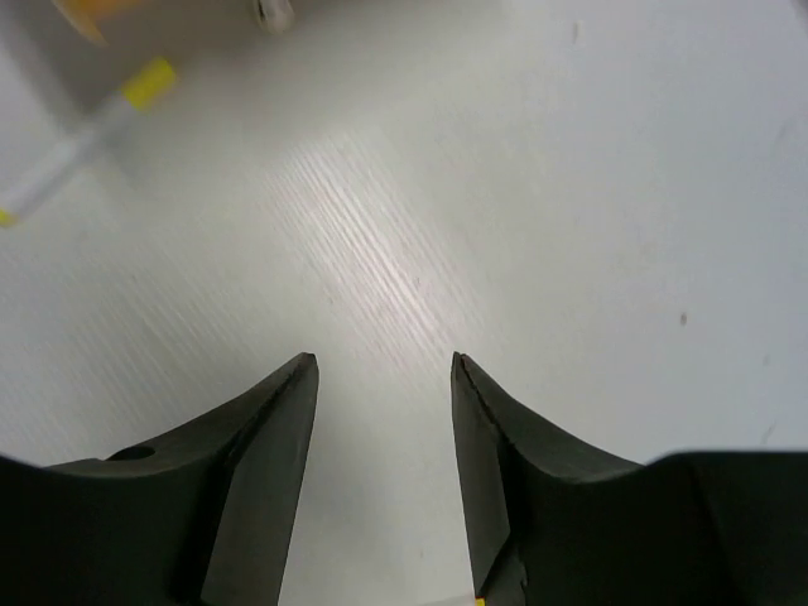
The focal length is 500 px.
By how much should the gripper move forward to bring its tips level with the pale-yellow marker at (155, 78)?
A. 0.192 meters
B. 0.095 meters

A

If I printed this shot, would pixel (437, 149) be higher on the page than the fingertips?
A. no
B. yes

B

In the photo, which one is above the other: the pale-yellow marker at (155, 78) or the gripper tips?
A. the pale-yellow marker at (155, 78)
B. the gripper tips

A

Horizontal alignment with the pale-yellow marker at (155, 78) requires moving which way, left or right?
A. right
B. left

B

